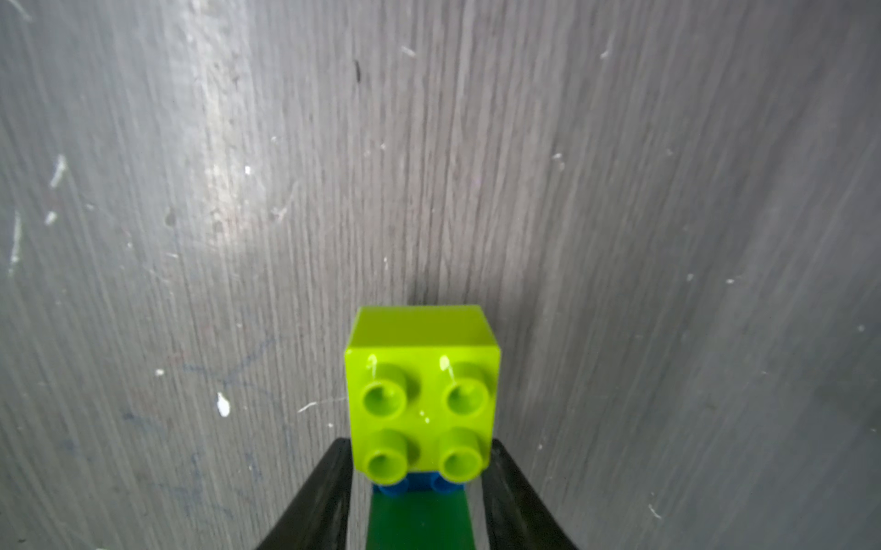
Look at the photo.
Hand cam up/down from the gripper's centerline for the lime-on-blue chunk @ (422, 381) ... Up
